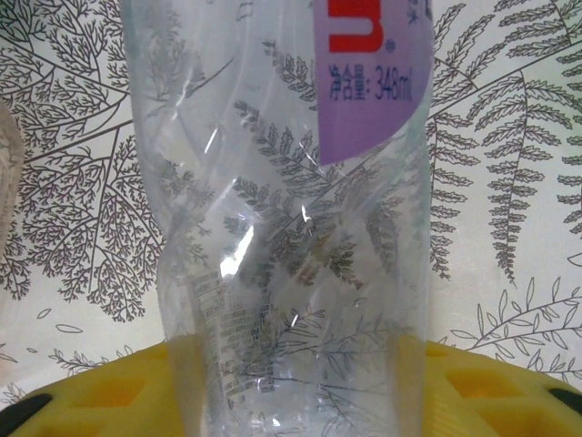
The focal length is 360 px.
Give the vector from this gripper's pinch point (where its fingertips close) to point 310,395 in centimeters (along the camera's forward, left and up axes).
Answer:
(1.7, -0.4, -2.0)

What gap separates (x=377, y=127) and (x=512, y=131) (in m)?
0.04

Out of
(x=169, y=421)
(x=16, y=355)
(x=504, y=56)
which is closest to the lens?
(x=169, y=421)

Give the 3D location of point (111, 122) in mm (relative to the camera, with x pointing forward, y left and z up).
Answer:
(104, 54, 28)

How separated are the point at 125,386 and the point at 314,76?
8.7 cm

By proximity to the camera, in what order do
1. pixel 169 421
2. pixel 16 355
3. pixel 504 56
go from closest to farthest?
pixel 169 421 < pixel 504 56 < pixel 16 355

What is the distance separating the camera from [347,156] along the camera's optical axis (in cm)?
9.9

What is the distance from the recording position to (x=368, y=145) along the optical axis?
0.321 ft

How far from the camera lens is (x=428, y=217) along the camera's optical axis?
0.325ft

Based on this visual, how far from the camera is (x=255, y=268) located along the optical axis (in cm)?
10.6

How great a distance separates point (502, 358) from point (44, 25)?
0.17m

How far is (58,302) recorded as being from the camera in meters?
0.11

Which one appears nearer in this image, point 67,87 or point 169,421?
point 169,421

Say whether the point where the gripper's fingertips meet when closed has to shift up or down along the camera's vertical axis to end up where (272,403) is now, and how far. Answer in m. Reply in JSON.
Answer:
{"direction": "down", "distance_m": 0.023}

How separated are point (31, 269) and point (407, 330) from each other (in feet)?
0.39

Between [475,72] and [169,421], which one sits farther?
[475,72]

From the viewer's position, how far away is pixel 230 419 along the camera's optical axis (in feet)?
0.37

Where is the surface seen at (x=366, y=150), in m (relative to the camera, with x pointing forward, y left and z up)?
(0.098, -0.020, 0.019)

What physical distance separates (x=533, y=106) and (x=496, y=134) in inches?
0.44

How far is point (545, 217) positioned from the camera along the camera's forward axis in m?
0.10

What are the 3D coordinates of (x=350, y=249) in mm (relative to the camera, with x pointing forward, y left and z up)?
(103, -16, -9)

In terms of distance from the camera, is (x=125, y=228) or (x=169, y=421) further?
(x=125, y=228)

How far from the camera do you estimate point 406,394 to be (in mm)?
79

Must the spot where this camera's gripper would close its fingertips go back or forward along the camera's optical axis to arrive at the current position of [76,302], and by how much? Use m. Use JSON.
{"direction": "forward", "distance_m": 0.020}

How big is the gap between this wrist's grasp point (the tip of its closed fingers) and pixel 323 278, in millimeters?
23

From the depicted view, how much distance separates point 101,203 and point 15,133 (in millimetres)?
32

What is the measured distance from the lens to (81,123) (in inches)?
4.13
